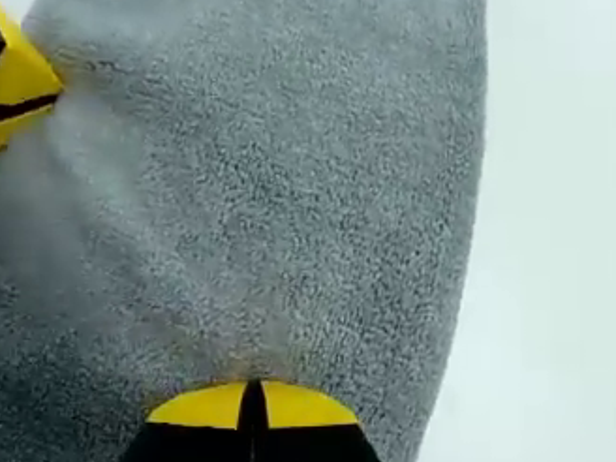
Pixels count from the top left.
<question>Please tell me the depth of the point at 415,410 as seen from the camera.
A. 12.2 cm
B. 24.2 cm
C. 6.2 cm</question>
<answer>A</answer>
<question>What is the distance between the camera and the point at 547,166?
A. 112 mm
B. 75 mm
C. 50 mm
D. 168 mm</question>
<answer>D</answer>
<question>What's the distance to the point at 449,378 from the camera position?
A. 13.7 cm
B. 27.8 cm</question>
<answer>A</answer>
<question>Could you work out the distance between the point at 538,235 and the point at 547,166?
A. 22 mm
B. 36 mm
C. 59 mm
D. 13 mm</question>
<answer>B</answer>
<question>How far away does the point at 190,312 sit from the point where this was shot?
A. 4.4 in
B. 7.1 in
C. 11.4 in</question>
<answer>A</answer>
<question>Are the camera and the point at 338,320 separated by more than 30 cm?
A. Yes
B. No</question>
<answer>B</answer>
